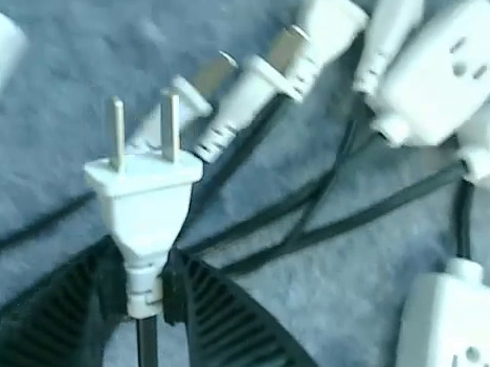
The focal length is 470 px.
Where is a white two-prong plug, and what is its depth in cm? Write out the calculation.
Location: (143, 188)
Opposite edges: (103, 216), (191, 189)
Span in the image = √((191 − 103)² + (216 − 189)²) = 92 px
Real span ≈ 2.3 cm
Distance from the camera = focal length × real span ÷ span in the image = 470 × 2.3 ÷ 92 = 11.8 cm
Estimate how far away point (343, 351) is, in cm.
18.2
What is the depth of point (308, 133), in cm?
18.3
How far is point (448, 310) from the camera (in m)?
0.17
